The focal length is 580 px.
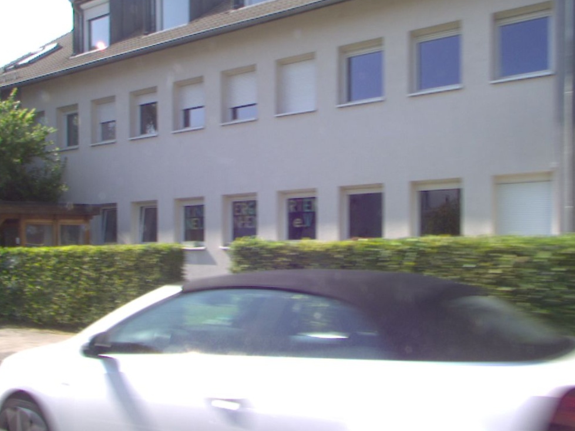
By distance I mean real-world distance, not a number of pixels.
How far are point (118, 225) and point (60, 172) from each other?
115 inches

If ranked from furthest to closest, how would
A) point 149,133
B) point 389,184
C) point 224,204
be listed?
1. point 149,133
2. point 224,204
3. point 389,184

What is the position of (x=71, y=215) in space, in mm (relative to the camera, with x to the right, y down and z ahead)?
(-5577, 20, 14828)

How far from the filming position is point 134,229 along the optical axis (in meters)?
16.5

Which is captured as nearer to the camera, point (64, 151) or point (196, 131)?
point (196, 131)

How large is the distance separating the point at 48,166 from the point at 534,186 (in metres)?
14.4

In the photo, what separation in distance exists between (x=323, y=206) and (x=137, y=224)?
6.19 meters

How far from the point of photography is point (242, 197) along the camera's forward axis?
14.7 m

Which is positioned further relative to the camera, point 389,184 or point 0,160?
point 0,160

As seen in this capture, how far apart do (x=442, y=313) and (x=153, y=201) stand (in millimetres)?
14225

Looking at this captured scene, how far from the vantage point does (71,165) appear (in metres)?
17.9

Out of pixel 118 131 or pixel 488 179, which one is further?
pixel 118 131

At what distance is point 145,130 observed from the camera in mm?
17148

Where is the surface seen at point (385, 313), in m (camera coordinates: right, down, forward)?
(0.43, 0.42, 2.54)

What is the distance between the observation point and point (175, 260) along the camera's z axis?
913cm

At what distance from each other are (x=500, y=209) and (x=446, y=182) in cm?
121

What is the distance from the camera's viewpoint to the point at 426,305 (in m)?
2.49

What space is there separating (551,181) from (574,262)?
5579mm

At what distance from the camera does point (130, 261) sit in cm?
945

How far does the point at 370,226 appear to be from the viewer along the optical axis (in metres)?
44.2

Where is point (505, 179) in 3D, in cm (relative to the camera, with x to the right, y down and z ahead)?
(423, -66, 1134)

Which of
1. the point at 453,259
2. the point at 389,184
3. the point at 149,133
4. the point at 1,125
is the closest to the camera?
the point at 453,259

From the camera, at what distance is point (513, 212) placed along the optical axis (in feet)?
37.0
